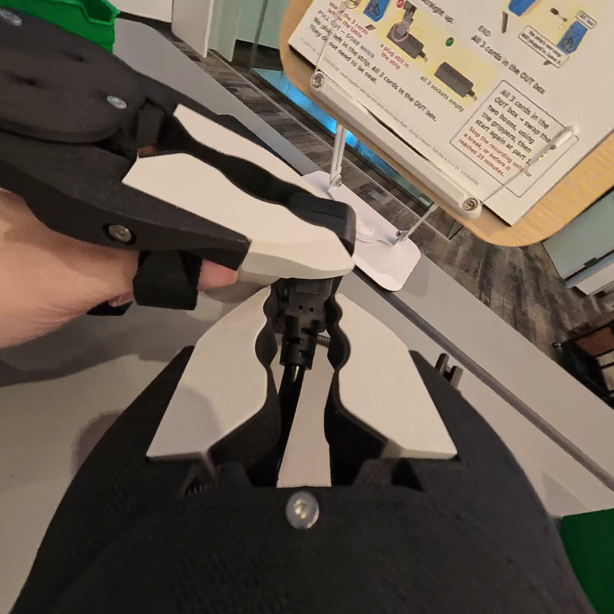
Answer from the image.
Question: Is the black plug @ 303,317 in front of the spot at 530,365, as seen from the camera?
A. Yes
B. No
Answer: A. Yes

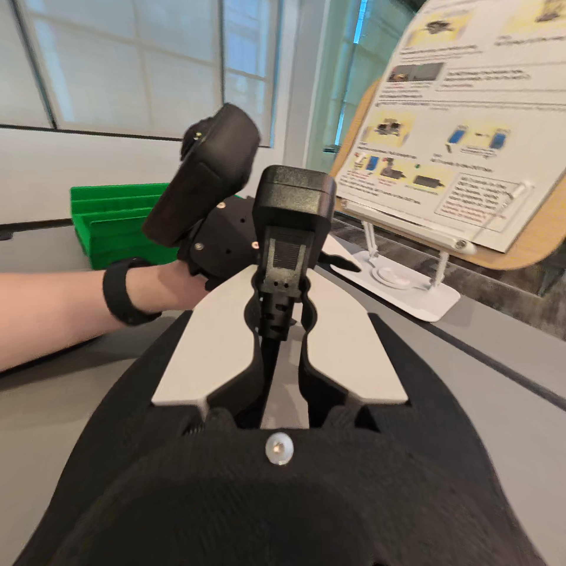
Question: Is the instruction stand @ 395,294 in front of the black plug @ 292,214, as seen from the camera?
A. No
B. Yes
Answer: A. No

